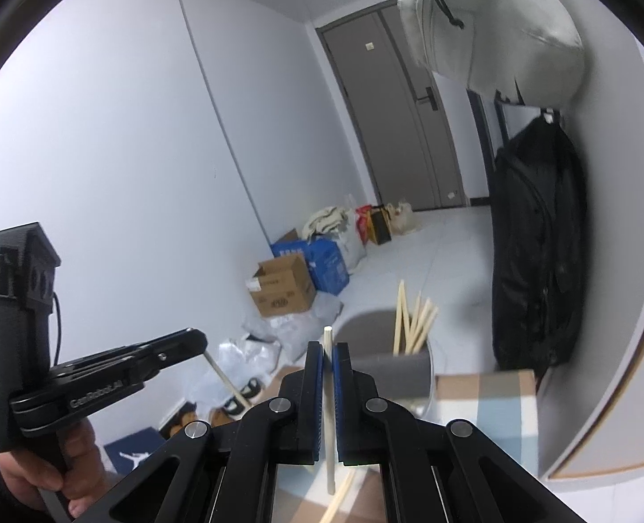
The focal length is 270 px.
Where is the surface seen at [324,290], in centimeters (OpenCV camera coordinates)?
(1.5, 15.3, 145.9)

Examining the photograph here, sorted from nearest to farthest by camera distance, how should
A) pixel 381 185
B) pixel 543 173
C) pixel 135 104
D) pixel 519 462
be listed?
pixel 519 462 < pixel 543 173 < pixel 135 104 < pixel 381 185

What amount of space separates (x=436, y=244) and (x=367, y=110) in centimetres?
141.5

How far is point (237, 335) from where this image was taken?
126.9 centimetres

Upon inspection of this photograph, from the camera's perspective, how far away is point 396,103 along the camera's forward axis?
6.719 feet

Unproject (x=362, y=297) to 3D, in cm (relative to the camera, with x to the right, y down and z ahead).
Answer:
(21.5, 19.3, 145.0)

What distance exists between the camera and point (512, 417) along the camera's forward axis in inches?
9.67

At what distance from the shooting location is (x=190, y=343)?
170 millimetres

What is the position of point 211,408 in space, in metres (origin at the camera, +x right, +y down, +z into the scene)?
(-0.404, 0.524, 0.828)

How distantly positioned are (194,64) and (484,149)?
144.4cm

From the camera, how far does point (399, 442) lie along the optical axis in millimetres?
59

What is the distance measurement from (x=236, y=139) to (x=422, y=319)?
143.0 centimetres

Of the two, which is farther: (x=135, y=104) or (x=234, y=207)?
(x=234, y=207)

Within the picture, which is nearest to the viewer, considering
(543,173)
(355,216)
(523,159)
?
(543,173)

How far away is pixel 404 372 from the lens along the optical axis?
0.833 feet

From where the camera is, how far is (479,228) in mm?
1710

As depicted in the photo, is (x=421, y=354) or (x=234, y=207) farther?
(x=234, y=207)

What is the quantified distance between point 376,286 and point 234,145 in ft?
3.62

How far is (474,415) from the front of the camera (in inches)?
10.95

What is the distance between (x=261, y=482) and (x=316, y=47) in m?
2.88

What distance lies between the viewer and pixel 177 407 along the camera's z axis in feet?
3.06

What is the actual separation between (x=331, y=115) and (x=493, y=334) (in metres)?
2.28

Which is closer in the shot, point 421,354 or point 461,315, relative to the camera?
point 421,354
